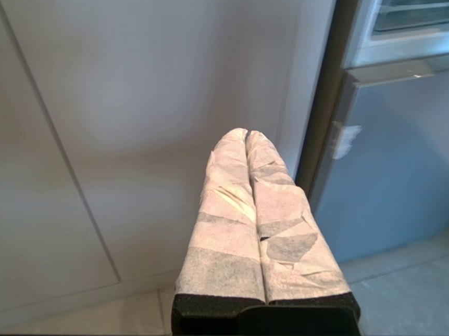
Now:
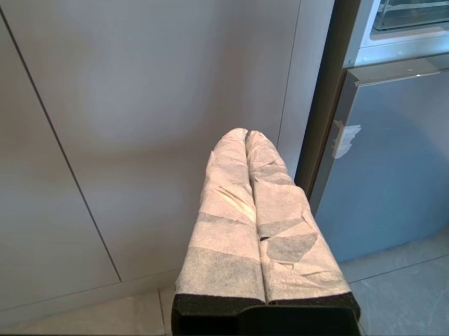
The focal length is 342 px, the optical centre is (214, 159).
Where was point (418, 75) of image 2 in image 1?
[417, 76]
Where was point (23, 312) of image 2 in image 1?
[22, 313]
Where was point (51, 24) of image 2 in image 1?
[52, 24]
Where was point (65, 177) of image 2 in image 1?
[65, 178]
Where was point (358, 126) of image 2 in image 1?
[358, 127]
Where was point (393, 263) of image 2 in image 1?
[392, 264]
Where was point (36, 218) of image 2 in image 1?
[35, 219]
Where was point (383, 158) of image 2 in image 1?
[383, 159]
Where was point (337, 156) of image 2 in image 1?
[336, 157]
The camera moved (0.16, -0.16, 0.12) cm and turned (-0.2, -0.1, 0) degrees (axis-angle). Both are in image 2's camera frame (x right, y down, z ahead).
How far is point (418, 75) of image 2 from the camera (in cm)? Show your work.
Same point in image 1: (417, 76)
Lens distortion: small
Corrected for the turn = (417, 76) rotated by (0.2, 0.1, 0) degrees = (418, 75)
Shift in x = 418 - 418 = 0 px, too small to triangulate
Depth: about 68.3 cm
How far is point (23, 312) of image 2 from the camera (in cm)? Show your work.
Same point in image 1: (22, 313)
Lens distortion: small
Corrected for the turn = (22, 313) rotated by (0.2, 0.1, 0) degrees = (23, 311)
Shift in y = 311 - 312 = -1 px, too small to triangulate
Depth: about 106.5 cm
